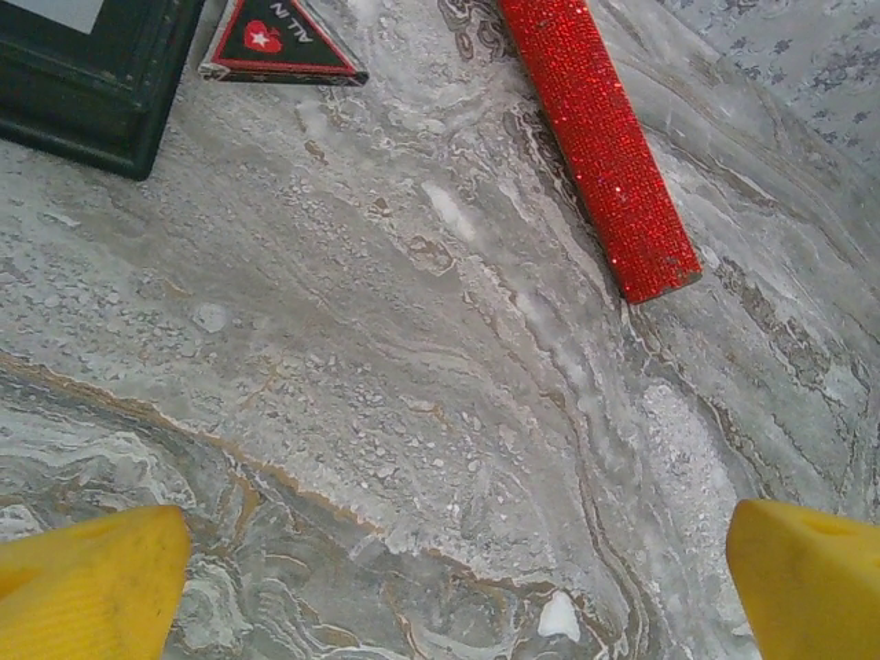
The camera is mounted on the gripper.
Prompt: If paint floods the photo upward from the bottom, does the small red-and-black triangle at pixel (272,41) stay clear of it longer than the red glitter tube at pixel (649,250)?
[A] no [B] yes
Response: B

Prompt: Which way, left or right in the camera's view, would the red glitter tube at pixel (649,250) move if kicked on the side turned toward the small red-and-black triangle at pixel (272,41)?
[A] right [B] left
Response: A

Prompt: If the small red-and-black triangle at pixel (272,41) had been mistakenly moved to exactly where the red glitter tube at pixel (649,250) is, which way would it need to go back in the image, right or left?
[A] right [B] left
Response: B

